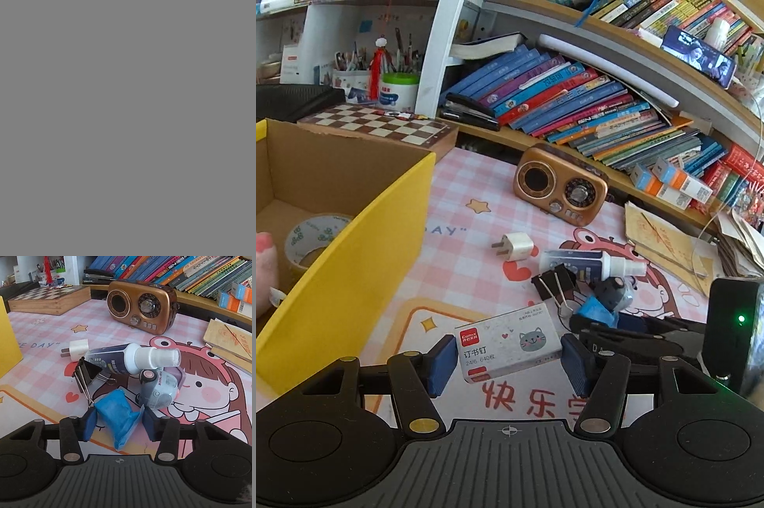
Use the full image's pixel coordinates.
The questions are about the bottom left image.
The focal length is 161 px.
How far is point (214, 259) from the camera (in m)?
0.300
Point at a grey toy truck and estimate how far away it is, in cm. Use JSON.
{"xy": [157, 391], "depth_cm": 14.6}
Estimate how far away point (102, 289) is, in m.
0.453
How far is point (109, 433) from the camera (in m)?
0.151
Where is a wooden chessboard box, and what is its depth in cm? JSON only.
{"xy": [49, 297], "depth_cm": 36.5}
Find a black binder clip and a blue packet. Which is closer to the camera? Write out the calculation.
Black binder clip: at (88, 372), depth ~ 16.4 cm
Blue packet: at (118, 414), depth ~ 13.1 cm
Depths: 13.1 < 16.4
Closer to the camera: blue packet
